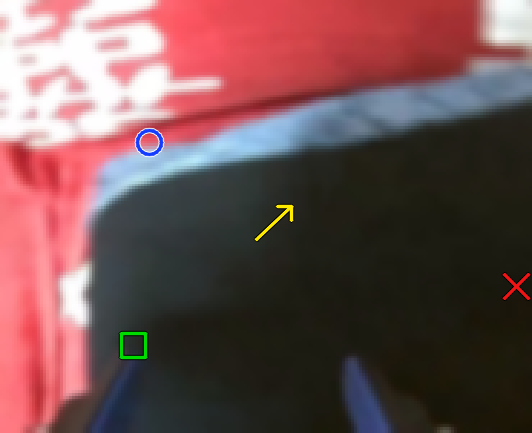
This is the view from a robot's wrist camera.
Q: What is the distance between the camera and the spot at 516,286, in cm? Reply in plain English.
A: 15.4 cm.
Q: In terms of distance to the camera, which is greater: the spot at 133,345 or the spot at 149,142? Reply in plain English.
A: The spot at 149,142, by depth.
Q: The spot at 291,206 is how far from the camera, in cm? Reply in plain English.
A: I'd estimate 19.0 cm.
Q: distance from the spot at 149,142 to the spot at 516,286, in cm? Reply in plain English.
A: Best guess: 27.4 cm.
